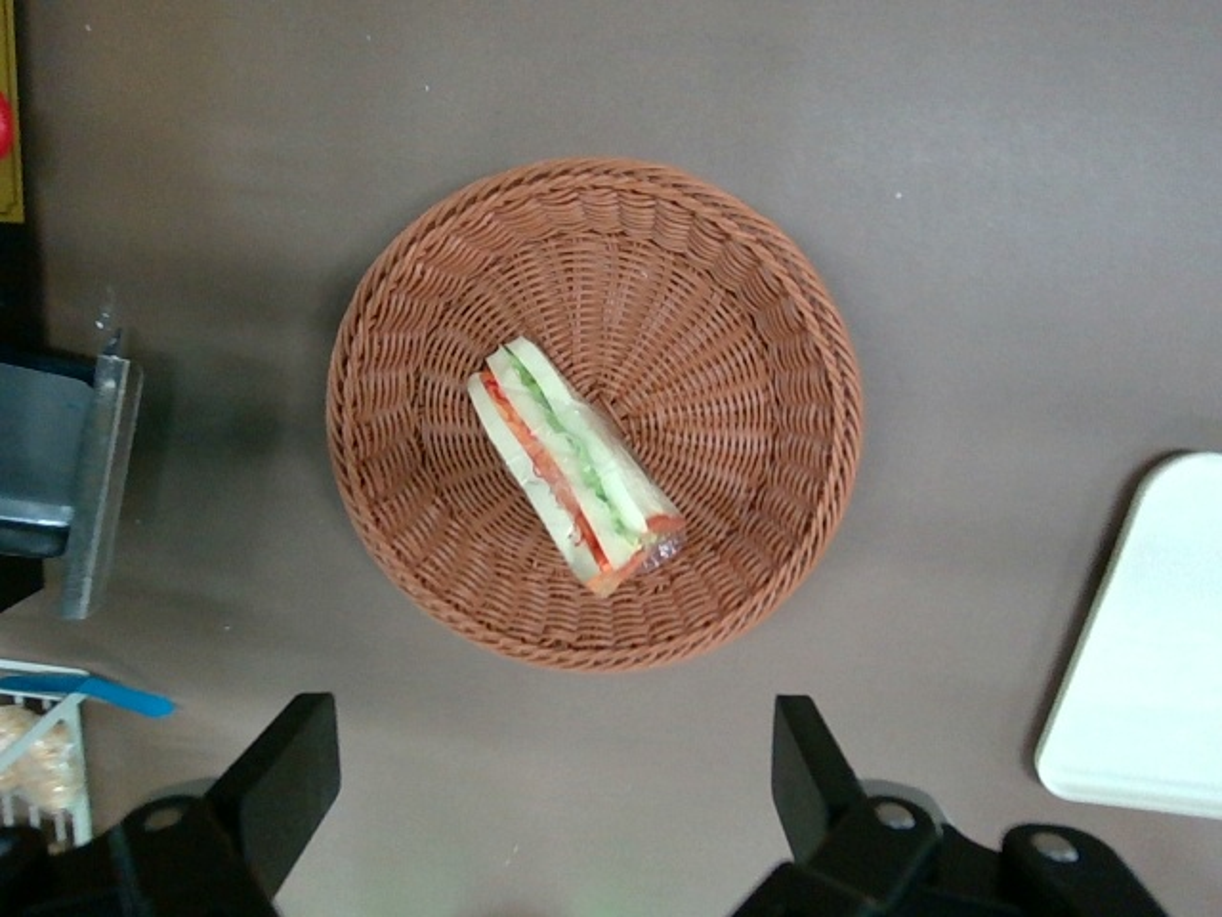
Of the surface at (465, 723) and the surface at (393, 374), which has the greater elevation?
The surface at (393, 374).

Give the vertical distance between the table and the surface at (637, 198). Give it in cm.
Approx. 4.7 centimetres.

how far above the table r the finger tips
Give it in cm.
Approx. 30.7 centimetres.

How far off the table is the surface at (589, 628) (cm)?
Approx. 4.0 centimetres.

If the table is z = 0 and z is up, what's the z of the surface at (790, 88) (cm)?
Approx. 0.0 centimetres.

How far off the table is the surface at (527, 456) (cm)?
Approx. 8.0 centimetres.

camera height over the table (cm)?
Approx. 44.3 centimetres.

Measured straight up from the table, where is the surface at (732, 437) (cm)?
Approx. 1.8 centimetres.

